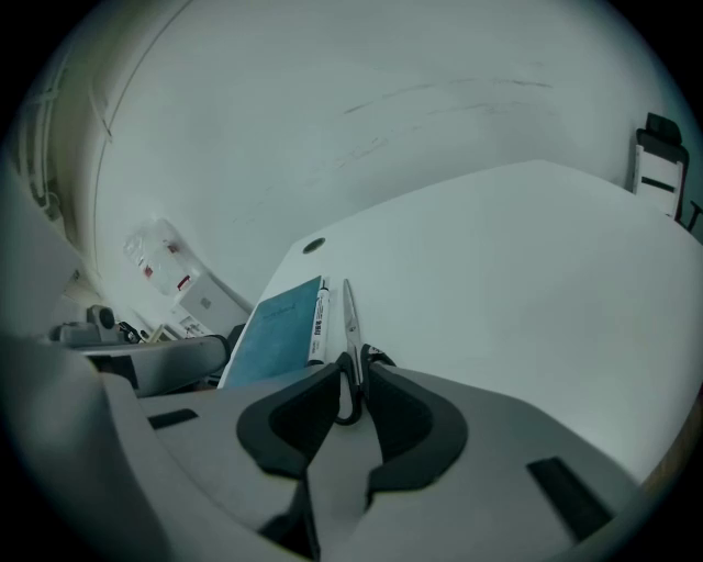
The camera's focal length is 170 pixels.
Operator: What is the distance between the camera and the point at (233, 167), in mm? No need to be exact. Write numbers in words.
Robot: five hundred thirty-three millimetres
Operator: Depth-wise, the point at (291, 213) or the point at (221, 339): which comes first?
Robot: the point at (221, 339)
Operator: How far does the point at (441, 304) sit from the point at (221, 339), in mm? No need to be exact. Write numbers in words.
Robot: one hundred ninety-one millimetres
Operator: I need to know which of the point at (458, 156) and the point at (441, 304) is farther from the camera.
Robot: the point at (458, 156)
